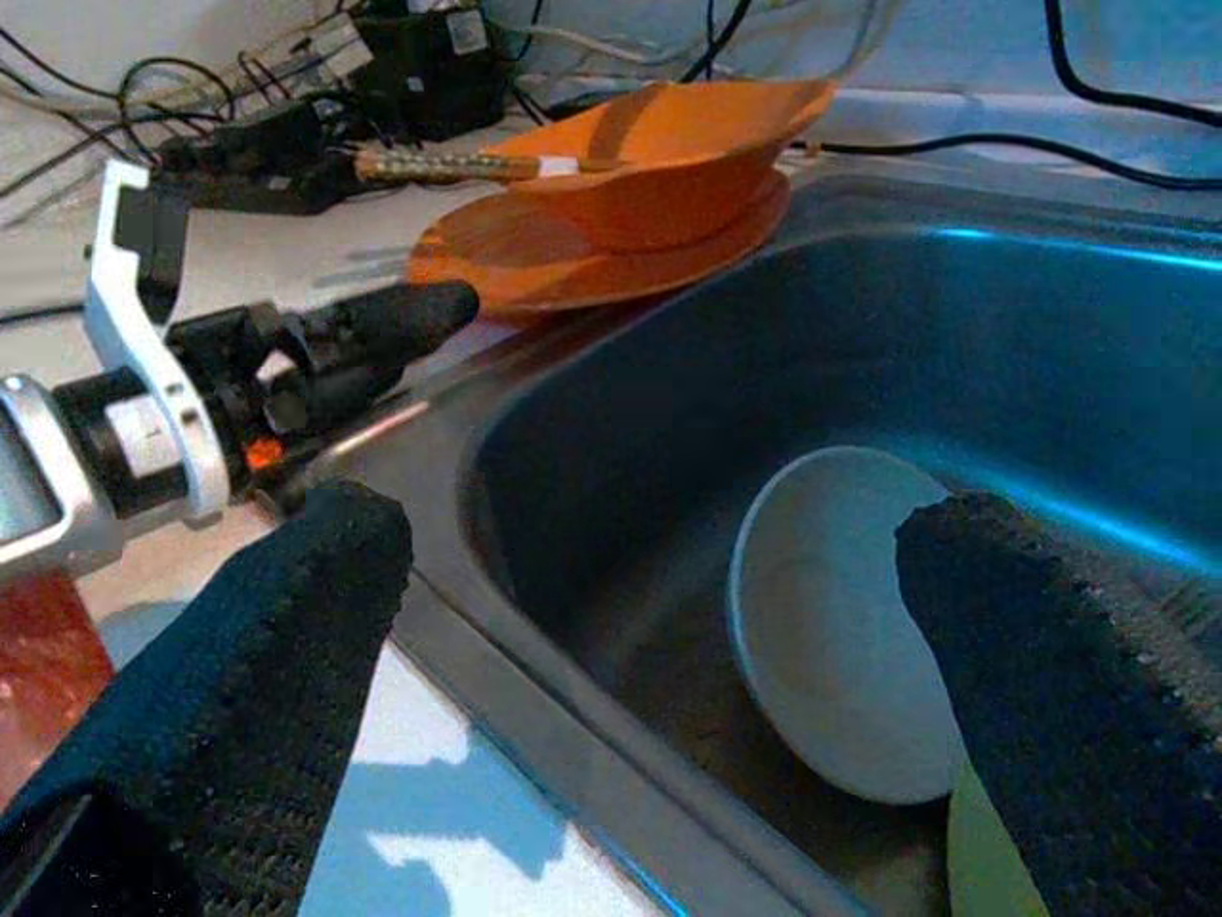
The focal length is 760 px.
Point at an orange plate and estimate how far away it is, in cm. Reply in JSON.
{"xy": [527, 262], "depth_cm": 41.9}
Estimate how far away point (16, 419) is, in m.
0.214
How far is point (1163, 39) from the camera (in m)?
0.393
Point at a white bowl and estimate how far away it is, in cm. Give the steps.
Location: (837, 663)
Opposite edges: (830, 450), (855, 792)
Size in the image = √((855 − 830)² + (792 − 450)²) = 343 px
Actual size ≈ 15.4 cm
Distance = focal length × actual size ÷ size in the image = 760 × 15.4 ÷ 343 = 34.1 cm
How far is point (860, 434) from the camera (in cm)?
48.6
